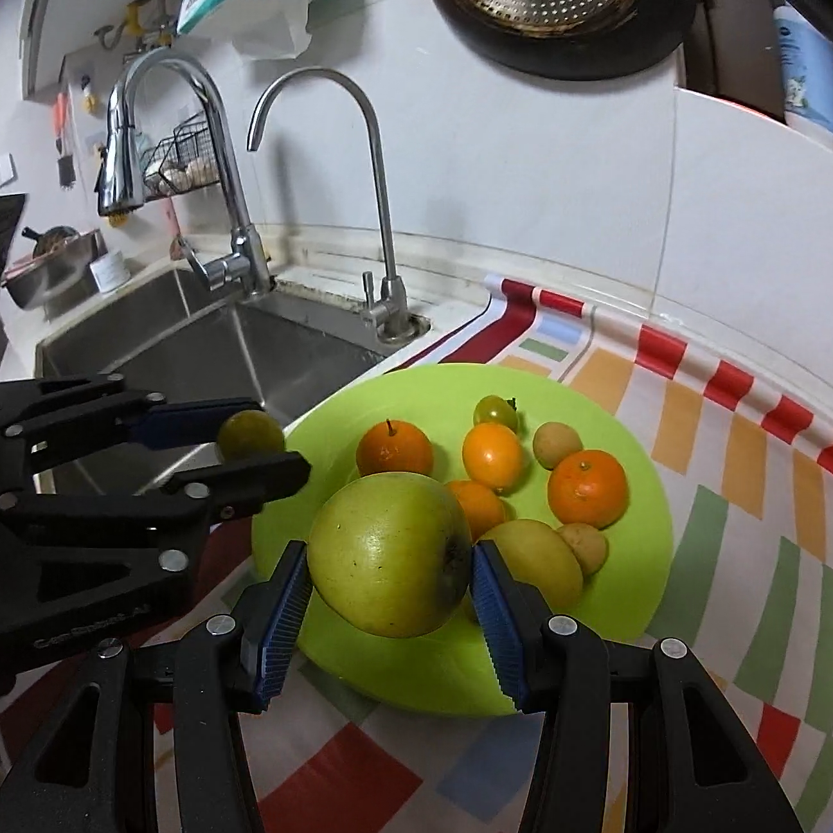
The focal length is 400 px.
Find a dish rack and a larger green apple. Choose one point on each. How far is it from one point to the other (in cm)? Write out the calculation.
Dish rack: pixel (165, 170), depth ≈ 48.7 cm
Larger green apple: pixel (390, 544), depth ≈ 9.1 cm
Offset in the image plane ≈ 63.7 cm
Depth offset = 48.7 − 9.1 = 39.6 cm
Straight-line distance = √(offset in the image plane² + depth offset²) = √(63.7² + 39.6²) = 75.0 cm
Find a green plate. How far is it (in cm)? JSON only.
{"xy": [443, 671], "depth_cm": 13.6}
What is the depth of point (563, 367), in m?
0.297
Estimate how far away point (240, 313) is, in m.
0.527
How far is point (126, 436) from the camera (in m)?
0.133
